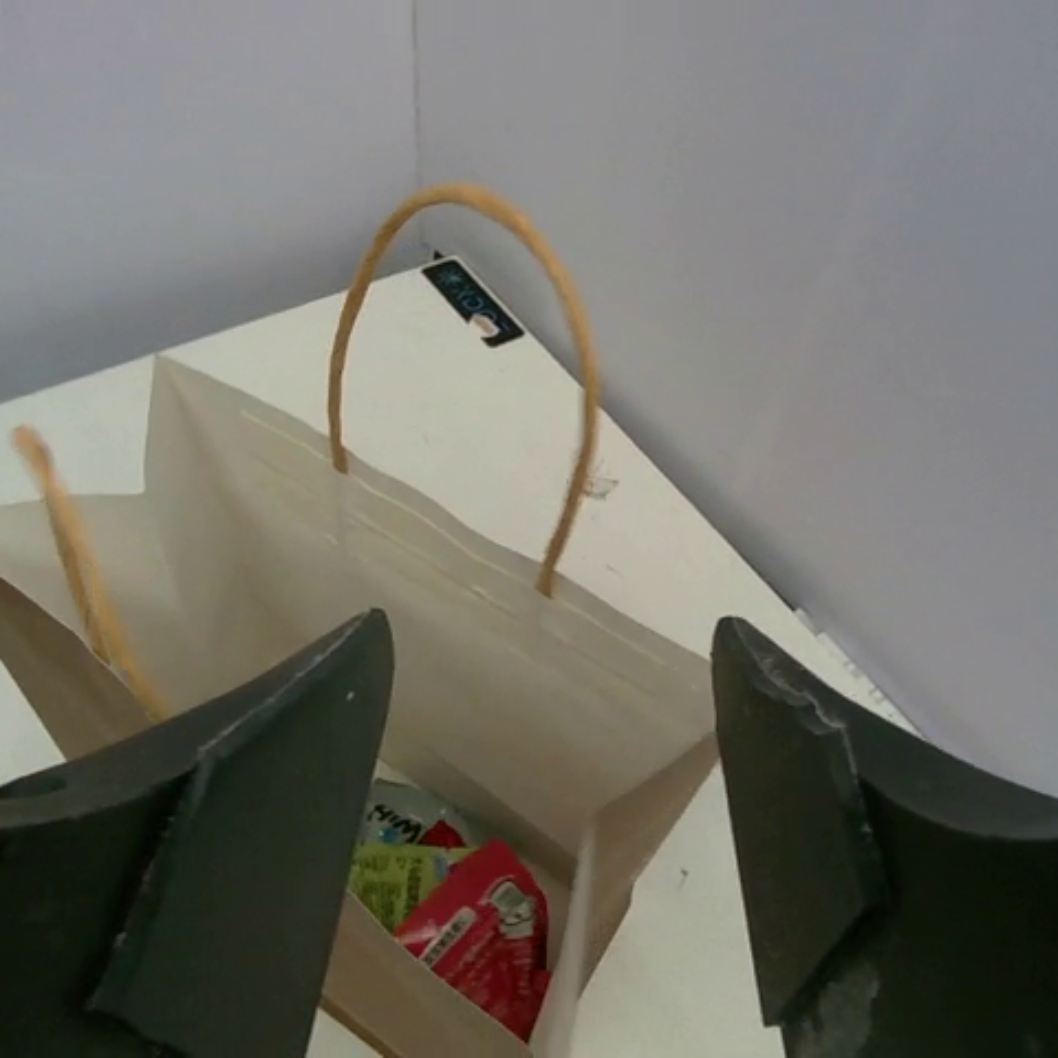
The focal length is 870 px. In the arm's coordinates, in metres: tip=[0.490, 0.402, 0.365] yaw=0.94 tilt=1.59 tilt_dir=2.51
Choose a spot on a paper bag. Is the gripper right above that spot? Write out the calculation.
Paper bag: at (545, 710)
Spot straight below the gripper: (476, 1030)
Offset right in the image ≈ 0.011 m
Offset up in the image ≈ 0.060 m
Image right, in the arm's axes = (cos(yaw), sin(yaw)) = (cos(0.94), sin(0.94)) = (0.590, 0.808)
Image up, in the arm's axes = (-sin(yaw), cos(yaw)) = (-0.808, 0.590)
Move = offset right × image right + offset up × image up = 0.011 × (0.590, 0.808) + 0.060 × (-0.808, 0.590) = (-0.042, 0.044) m
Target = tip + move = (0.490, 0.402) + (-0.042, 0.044) = (0.448, 0.446) m
Length of the move = √((-0.042)² + 0.044²) = 0.061 m
Lined up (within 0.02 m)? 0.061 ≥ 0.02, so no
